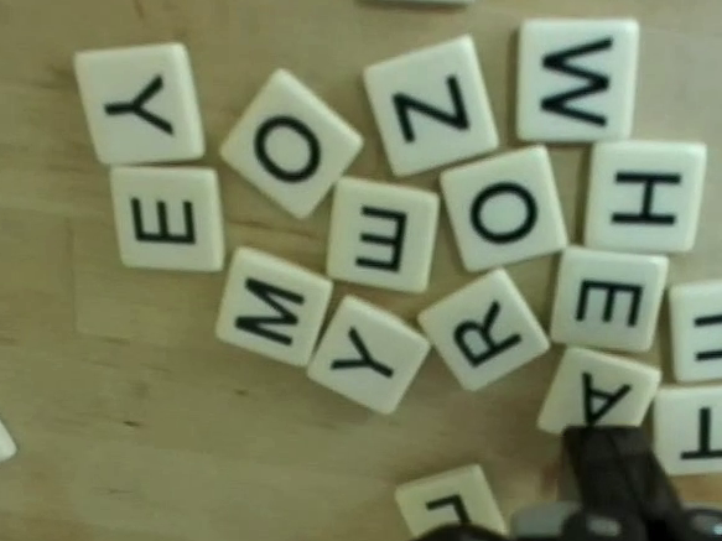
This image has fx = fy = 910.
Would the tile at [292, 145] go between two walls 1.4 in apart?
yes
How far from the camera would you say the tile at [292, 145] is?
about 15.6 cm
